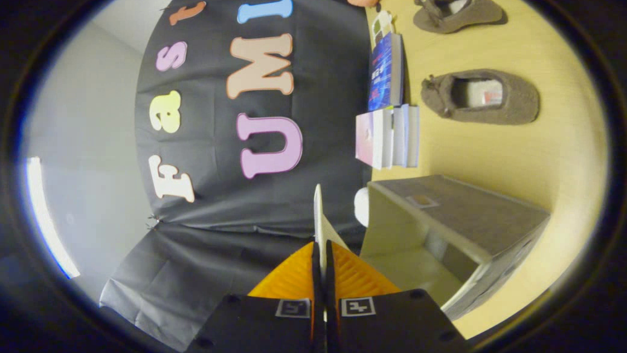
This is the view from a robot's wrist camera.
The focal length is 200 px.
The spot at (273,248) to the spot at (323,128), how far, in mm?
The actual distance between the spot at (273,248) and the spot at (323,128) is close to 704 mm.
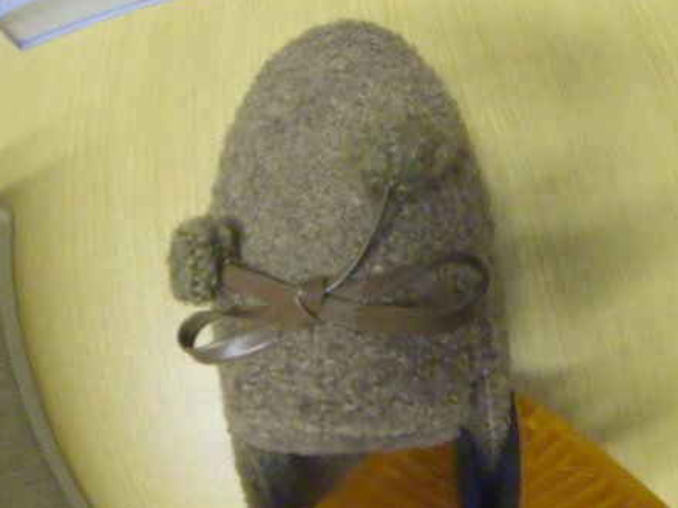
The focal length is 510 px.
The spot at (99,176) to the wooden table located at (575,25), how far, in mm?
The actual distance between the spot at (99,176) and the wooden table located at (575,25) is close to 228 mm.
